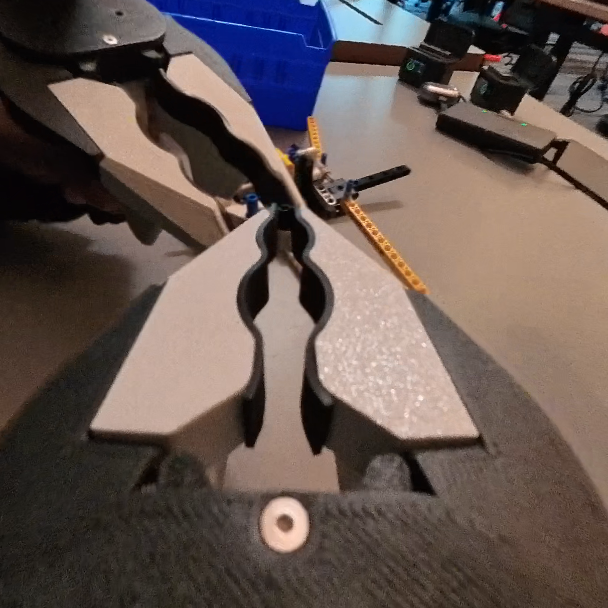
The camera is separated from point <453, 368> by 7.9 cm.
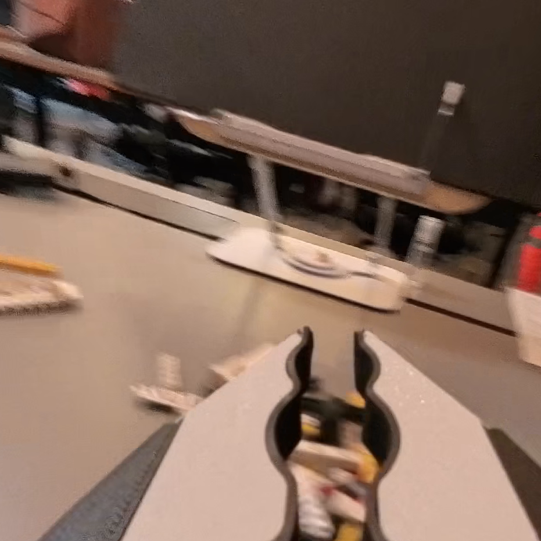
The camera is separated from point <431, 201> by 45.1 cm.
